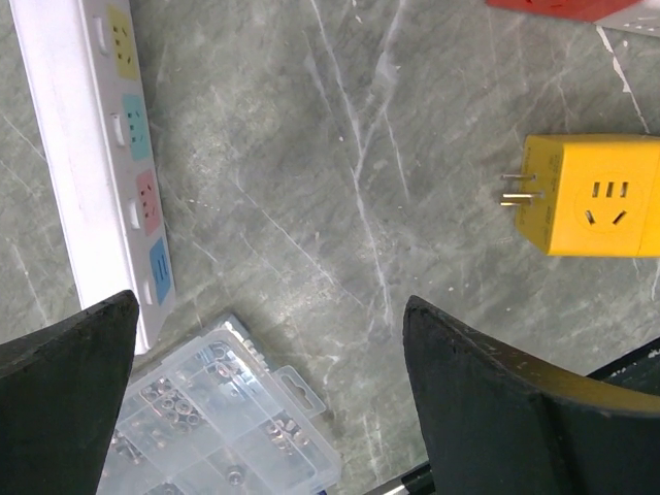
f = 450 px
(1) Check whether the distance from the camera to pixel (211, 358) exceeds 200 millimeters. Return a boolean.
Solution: true
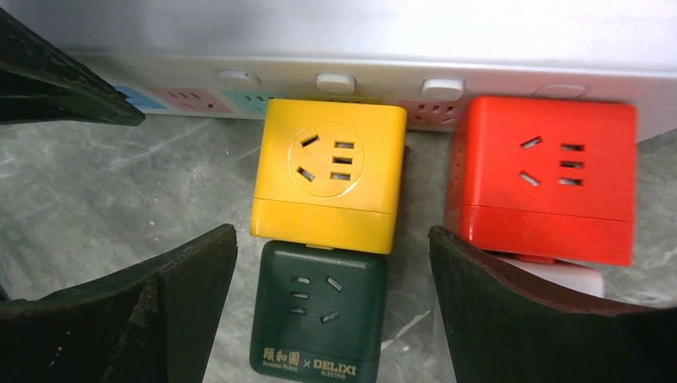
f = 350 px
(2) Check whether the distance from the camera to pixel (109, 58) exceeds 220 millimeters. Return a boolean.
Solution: false
